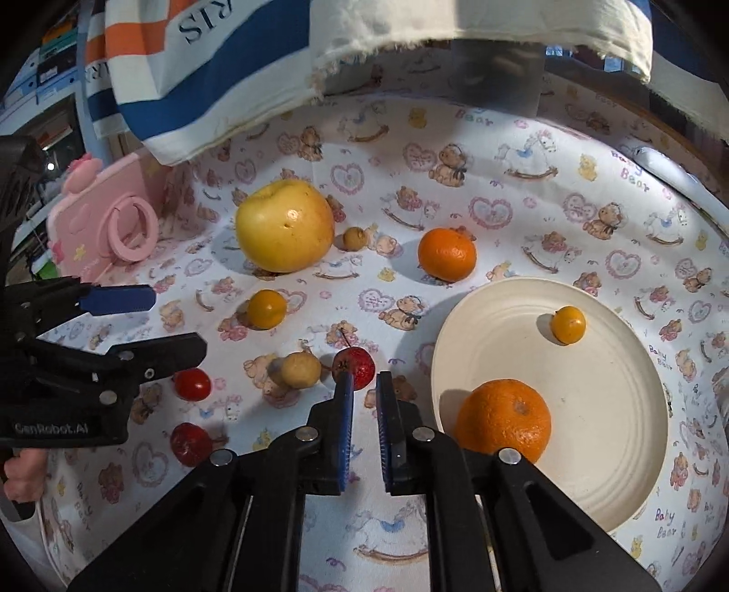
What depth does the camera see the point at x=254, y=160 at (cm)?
26 cm
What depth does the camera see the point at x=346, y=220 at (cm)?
28 cm
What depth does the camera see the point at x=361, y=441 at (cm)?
14 cm
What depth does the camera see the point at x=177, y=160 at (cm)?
22 cm
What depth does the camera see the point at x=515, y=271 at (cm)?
23 cm
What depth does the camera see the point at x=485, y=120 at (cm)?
15 cm
